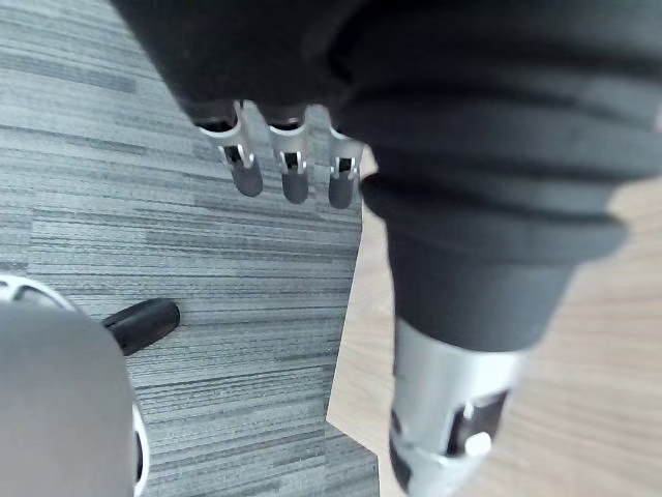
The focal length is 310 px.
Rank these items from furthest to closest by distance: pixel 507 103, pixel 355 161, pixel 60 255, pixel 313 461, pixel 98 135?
1. pixel 313 461
2. pixel 98 135
3. pixel 60 255
4. pixel 355 161
5. pixel 507 103

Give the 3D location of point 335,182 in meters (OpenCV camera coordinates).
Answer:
(-0.002, -0.041, 0.171)

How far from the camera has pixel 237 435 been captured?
1.741ft

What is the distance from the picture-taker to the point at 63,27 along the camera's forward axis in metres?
0.519

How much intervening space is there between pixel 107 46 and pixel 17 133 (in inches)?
8.38

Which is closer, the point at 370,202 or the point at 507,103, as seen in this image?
the point at 507,103

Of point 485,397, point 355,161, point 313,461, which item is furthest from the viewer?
point 313,461

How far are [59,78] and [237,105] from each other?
0.640 metres

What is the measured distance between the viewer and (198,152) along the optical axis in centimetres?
58.2

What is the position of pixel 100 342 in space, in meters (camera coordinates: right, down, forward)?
(-0.144, 0.052, 0.189)

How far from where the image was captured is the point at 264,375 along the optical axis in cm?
56.7

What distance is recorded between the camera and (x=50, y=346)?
152 mm

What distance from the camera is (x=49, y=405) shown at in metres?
0.139

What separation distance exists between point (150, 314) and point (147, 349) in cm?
6.4

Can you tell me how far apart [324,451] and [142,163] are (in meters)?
0.617

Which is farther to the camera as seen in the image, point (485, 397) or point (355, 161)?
point (355, 161)

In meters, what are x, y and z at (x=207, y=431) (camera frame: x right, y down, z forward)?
(-0.217, 0.286, 0.513)

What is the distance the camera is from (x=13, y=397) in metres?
0.126

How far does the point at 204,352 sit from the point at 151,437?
0.139 meters

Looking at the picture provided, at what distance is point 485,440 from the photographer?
6.9cm

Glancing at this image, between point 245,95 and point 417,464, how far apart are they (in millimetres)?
94

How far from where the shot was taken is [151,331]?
1.546ft

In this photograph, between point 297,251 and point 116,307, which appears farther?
point 297,251
